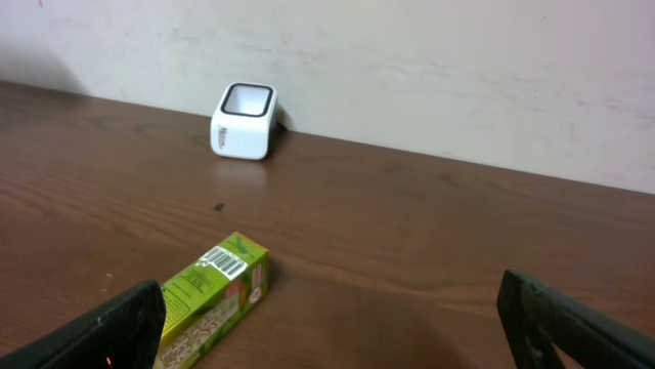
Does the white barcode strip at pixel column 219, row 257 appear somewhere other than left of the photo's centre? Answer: no
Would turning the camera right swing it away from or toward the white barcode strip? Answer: away from
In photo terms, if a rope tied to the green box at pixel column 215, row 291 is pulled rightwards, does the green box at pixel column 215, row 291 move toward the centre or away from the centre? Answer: toward the centre
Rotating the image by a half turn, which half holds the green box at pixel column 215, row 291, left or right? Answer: right
